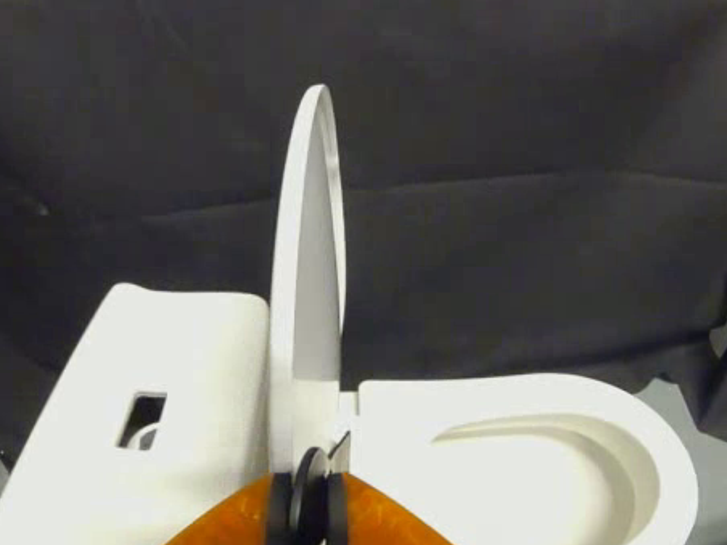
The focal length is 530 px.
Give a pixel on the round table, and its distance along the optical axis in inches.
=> can't see any round table
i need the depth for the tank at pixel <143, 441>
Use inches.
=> 15.0
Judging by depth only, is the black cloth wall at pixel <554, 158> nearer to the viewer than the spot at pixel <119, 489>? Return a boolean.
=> false
